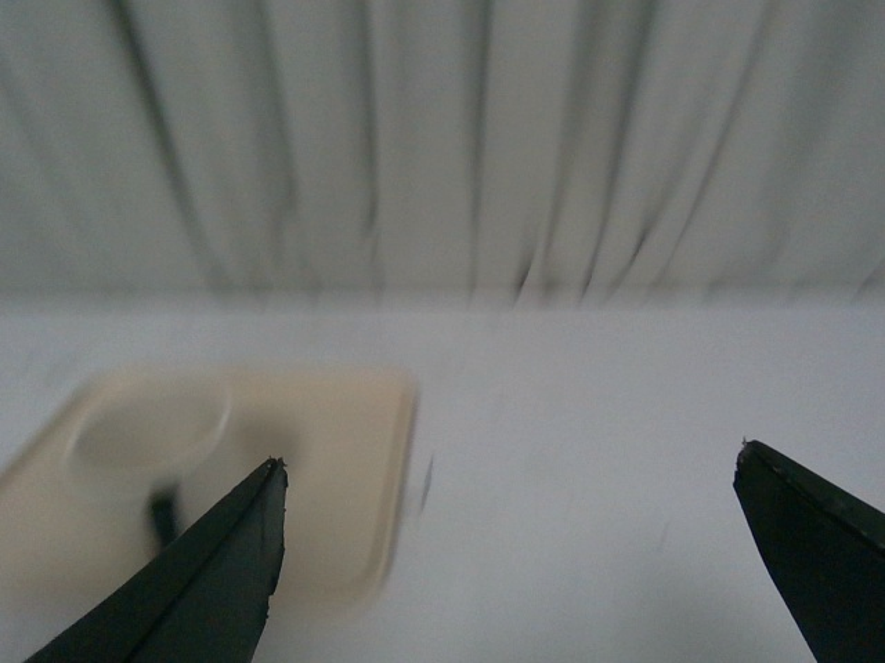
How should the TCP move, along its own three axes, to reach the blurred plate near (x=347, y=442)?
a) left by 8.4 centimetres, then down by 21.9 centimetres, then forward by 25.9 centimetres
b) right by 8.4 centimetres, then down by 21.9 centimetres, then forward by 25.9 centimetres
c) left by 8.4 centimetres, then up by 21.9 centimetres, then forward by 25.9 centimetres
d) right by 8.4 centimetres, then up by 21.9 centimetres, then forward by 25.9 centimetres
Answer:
a
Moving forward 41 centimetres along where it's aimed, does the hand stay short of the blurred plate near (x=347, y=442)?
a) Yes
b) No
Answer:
b
